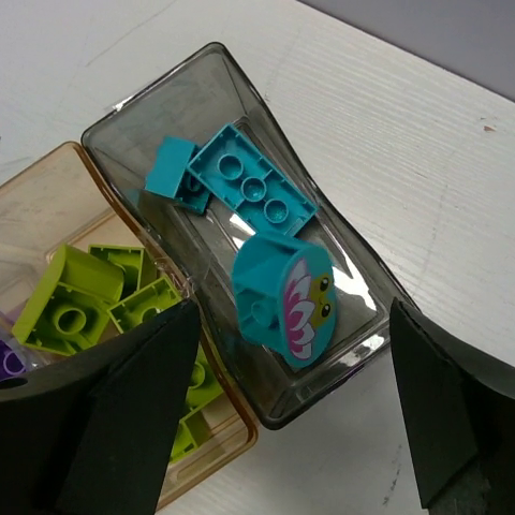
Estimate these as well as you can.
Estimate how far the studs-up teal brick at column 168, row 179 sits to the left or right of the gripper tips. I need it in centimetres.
6.7 centimeters left.
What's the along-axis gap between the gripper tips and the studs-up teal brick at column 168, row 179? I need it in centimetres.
8.8 centimeters.
